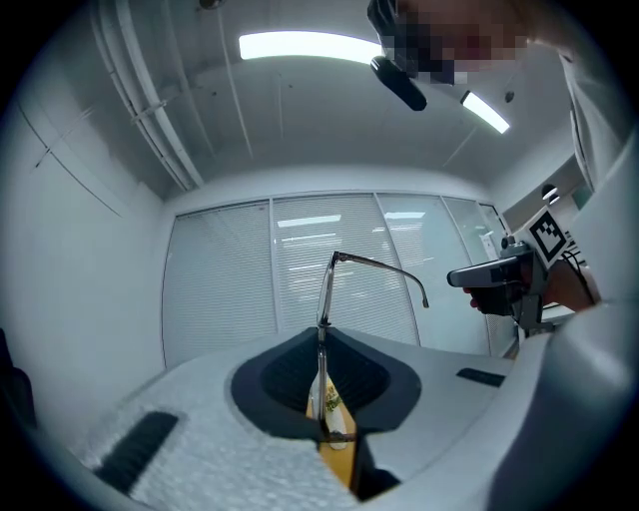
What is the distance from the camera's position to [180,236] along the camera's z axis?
117.2 centimetres

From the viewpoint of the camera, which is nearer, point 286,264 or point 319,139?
point 286,264

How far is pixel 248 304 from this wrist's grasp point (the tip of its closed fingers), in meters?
1.13

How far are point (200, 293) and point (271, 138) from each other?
210.1cm

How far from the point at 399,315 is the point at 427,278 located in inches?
18.61

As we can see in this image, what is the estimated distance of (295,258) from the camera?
3.930 ft

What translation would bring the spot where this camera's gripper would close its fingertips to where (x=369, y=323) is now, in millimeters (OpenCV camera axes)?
(376, 483, 957)

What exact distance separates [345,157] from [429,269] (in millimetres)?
1619

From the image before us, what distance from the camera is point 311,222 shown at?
1331mm

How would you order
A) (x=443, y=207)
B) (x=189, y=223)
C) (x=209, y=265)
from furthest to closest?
1. (x=443, y=207)
2. (x=189, y=223)
3. (x=209, y=265)

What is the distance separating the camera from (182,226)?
1.21 m

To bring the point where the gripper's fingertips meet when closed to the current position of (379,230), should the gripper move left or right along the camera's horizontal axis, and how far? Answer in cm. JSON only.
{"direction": "right", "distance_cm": 56.2}

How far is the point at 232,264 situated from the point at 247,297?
30.6cm

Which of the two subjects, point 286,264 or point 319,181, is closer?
point 286,264

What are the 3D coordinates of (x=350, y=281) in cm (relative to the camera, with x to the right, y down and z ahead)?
(24.6, 22.0, 117.1)

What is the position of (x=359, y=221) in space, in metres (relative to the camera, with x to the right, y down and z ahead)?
(0.378, -0.315, 1.381)

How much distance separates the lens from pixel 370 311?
110.0 cm

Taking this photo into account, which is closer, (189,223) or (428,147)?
(189,223)

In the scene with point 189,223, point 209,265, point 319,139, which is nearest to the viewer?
point 209,265

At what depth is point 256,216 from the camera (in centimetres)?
131.6

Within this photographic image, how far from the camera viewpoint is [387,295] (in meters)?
1.16

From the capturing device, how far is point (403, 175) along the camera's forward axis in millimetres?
1701

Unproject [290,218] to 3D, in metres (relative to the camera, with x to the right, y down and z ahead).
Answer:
(-0.271, -0.329, 1.329)

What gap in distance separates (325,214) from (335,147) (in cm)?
111.5

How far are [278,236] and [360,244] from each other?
722 millimetres

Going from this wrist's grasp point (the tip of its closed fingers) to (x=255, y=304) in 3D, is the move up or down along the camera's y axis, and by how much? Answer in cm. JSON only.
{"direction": "down", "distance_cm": 32.7}

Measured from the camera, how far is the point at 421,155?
1939 millimetres
